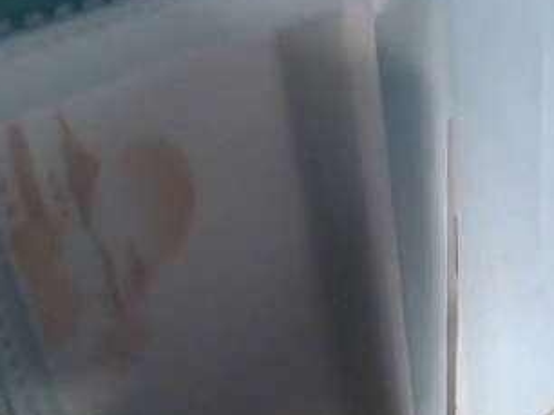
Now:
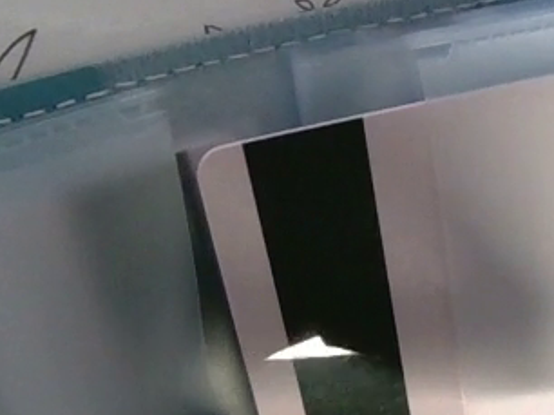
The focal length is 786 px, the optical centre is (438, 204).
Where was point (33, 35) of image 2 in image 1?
out of view
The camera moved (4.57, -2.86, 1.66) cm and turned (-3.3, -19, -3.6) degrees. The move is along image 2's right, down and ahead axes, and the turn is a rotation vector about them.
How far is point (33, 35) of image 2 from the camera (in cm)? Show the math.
Same point in image 1: out of view, so can't triangulate
Estimated depth ≈ 7.5 cm
